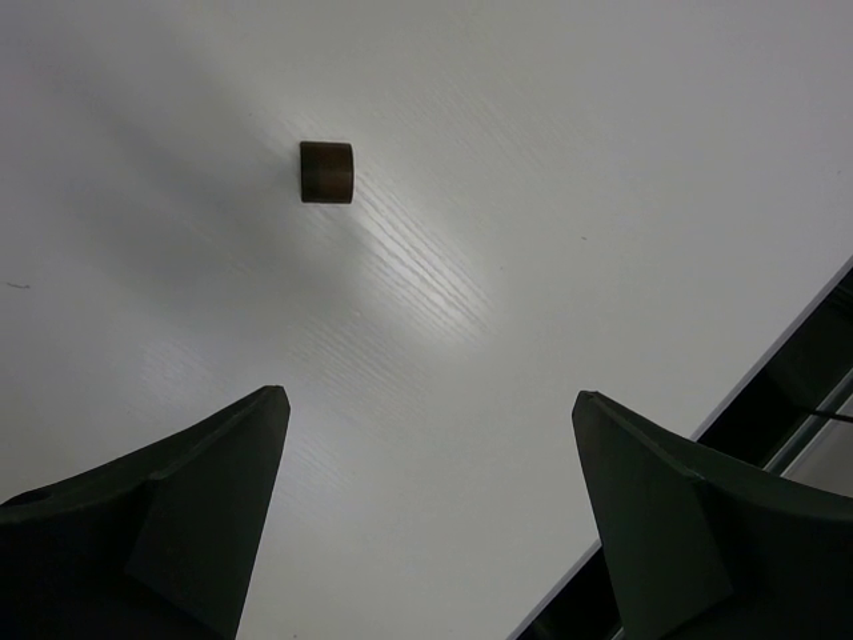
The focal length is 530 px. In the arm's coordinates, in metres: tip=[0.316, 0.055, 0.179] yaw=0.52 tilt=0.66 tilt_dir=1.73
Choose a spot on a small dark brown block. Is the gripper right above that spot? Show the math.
Small dark brown block: at (327, 160)
Spot straight below the gripper: (347, 289)
Offset right in the picture ≈ -0.011 m
Offset up in the picture ≈ 0.078 m
Picture right, in the arm's axes = (cos(yaw), sin(yaw)) = (cos(0.52), sin(0.52)) = (0.868, 0.497)
Picture up, in the arm's axes = (-sin(yaw), cos(yaw)) = (-0.497, 0.868)
Move = offset right × picture right + offset up × picture up = -0.011 × (0.868, 0.497) + 0.078 × (-0.497, 0.868) = (-0.048, 0.062) m
Target = tip + move = (0.316, 0.055) + (-0.048, 0.062) = (0.268, 0.117) m
Length of the move = √((-0.048)² + 0.062²) = 0.078 m
Lined up (within 0.02 m)? 0.078 ≥ 0.02, so no
